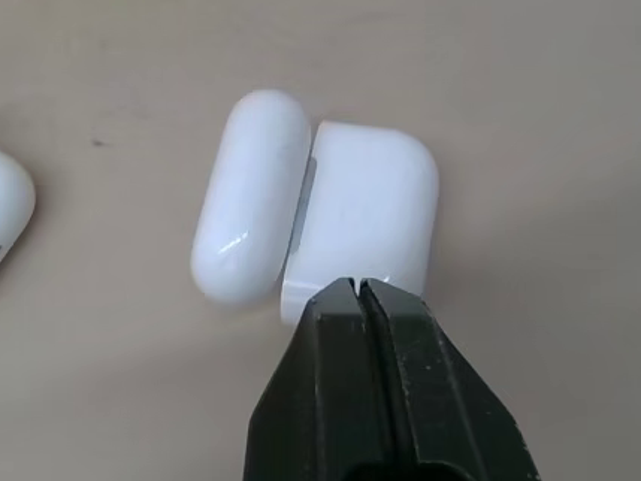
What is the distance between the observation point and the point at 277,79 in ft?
0.49

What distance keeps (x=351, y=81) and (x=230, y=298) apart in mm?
62

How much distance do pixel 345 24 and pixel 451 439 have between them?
12.0cm

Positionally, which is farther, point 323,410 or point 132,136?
point 132,136

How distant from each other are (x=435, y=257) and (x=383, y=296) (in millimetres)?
42

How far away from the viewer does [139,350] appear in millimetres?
128

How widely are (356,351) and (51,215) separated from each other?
0.346 feet

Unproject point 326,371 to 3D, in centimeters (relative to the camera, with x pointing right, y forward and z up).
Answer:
(0.1, 6.8, -1.5)

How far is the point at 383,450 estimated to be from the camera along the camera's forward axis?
6.0 centimetres

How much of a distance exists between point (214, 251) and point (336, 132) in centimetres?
3.9

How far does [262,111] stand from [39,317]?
0.237 feet

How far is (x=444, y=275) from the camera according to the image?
0.409ft

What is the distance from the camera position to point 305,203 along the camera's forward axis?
128 mm

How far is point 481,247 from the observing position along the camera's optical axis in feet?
0.41

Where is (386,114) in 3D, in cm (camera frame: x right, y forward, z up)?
(1.5, 14.0, 3.0)

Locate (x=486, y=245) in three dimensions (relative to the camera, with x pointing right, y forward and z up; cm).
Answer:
(3.5, 12.7, -0.1)

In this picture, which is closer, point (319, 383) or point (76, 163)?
point (319, 383)

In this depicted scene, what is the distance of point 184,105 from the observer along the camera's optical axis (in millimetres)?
151

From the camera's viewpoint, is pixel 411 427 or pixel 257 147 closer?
pixel 411 427

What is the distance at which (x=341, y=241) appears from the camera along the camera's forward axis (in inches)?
4.86

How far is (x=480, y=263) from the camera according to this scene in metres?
0.12
